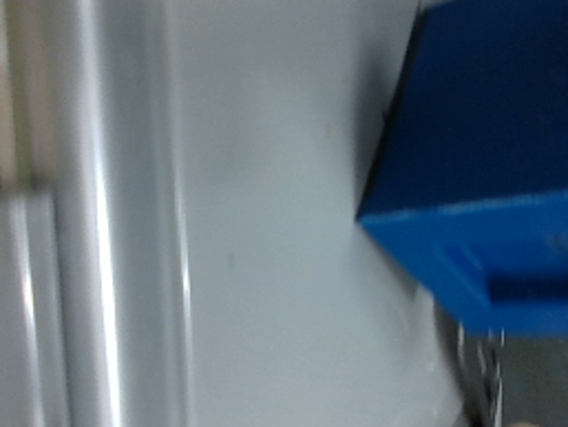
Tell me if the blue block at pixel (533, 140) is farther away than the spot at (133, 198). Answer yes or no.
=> Yes.
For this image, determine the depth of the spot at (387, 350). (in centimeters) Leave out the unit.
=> 13.0
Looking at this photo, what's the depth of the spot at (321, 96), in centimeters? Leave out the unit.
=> 9.9
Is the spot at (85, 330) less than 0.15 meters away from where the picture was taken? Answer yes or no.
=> Yes.
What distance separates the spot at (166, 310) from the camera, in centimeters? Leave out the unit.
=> 7.2
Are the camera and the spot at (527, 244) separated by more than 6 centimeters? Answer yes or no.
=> Yes.
